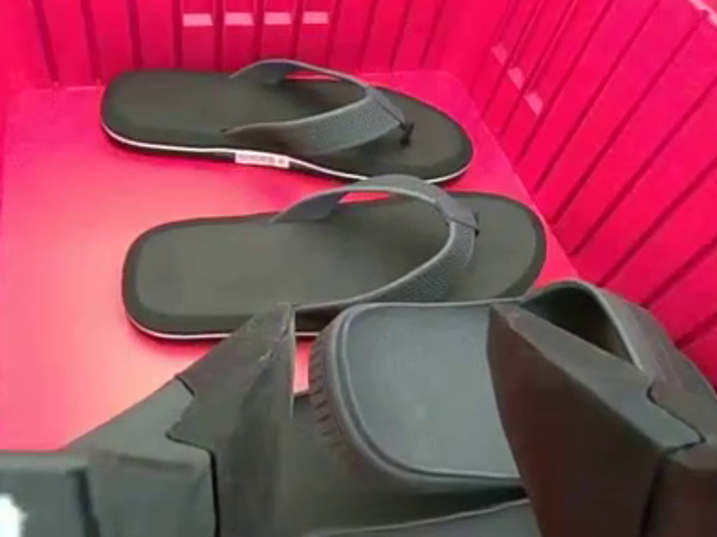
Question: From the wrist cam's point of view, where is the wide-strap slide at (457, 378) relative to the gripper's aim, horizontally and vertically?
Answer: right 0.043m, down 0.095m

Question: The wide-strap slide at (457, 378): how far in front of the fingers, along the direction the hand points?
Answer: approximately 0.120m

